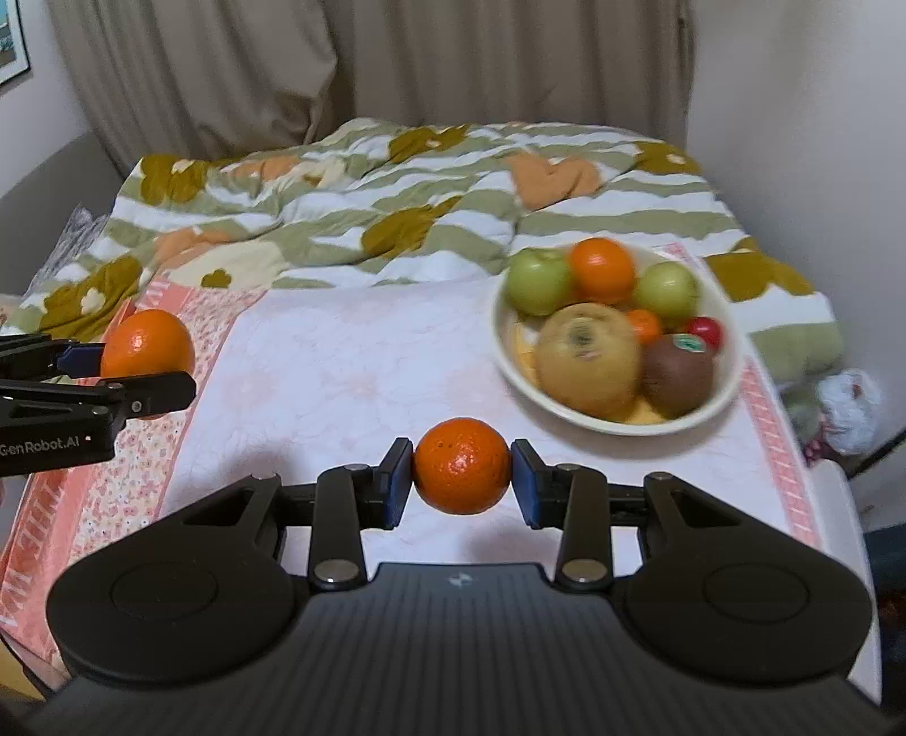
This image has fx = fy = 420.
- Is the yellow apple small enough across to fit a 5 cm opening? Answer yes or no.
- no
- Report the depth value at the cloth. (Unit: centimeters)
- It's 33.0 cm away.
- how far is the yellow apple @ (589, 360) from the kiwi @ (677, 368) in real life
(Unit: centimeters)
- 6.7 cm
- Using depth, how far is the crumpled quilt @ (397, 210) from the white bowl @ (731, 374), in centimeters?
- approx 74.3 cm
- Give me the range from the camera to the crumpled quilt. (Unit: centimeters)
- It's roughly 84.7 cm from the lens.
